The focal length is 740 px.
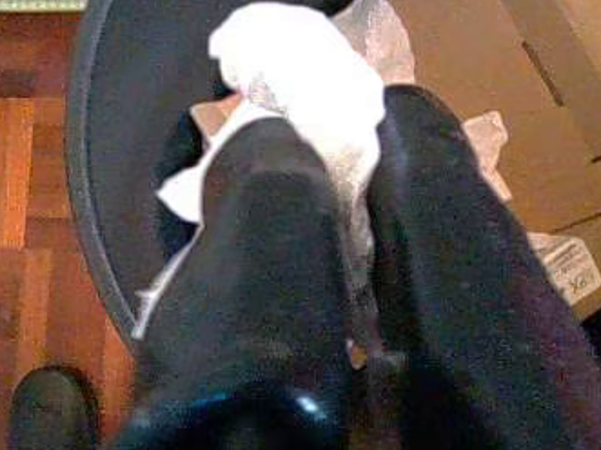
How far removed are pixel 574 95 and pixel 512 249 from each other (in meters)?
0.32

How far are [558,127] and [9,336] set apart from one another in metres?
0.47

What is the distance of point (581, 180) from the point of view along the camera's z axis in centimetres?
37.3

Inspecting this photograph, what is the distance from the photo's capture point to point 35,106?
2.058ft

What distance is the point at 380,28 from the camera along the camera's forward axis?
404 mm

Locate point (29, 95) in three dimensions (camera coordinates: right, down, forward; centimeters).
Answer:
(-23.0, -11.1, 62.8)

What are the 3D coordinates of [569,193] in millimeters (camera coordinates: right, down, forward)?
(140, -17, 379)

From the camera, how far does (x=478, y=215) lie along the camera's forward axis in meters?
0.07

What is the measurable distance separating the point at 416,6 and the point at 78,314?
0.37m

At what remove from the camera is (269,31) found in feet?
0.28

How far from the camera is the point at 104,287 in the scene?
0.27 metres

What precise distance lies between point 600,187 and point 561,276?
0.162ft

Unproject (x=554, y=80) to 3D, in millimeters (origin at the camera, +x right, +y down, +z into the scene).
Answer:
(127, -73, 362)

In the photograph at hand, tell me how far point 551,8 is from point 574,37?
18mm

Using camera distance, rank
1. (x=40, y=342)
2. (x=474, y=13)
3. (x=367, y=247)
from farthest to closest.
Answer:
1. (x=40, y=342)
2. (x=474, y=13)
3. (x=367, y=247)

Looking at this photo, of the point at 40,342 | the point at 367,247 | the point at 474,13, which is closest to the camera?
the point at 367,247

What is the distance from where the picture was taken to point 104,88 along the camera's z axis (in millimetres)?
288

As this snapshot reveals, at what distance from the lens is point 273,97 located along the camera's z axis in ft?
0.28

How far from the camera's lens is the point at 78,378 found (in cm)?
59.3

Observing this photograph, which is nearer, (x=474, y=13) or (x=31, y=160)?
(x=474, y=13)

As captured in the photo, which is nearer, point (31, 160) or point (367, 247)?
point (367, 247)

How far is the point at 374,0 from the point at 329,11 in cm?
3.1
